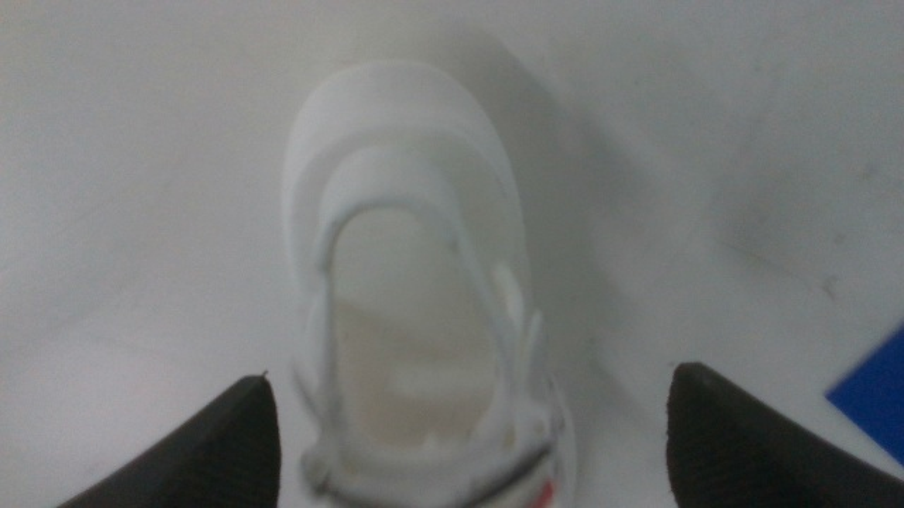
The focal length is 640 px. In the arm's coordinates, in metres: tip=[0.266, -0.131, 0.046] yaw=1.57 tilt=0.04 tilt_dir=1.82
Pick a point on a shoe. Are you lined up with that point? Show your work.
Shoe: at (410, 268)
Where the gripper would land: (467, 327)
Offset right in the picture ~ -0.012 m
Offset up in the picture ~ 0.015 m
Picture right, in the arm's axes = (cos(yaw), sin(yaw)) = (cos(1.57), sin(1.57)) = (0.001, 1.000)
Picture up, in the arm's axes = (-sin(yaw), cos(yaw)) = (-1.000, 0.001)
Move = offset right * picture right + offset up * picture up = -0.012 * (0.001, 1.000) + 0.015 * (-1.000, 0.001) = (-0.015, -0.012) m
Target = tip + move = (0.266, -0.131) + (-0.015, -0.012) = (0.251, -0.143) m
Distance to move = sqrt((-0.015)**2 + (-0.012)**2) = 0.019 m
Lined up (within 0.02 m)? 0.019 < 0.02, so yes
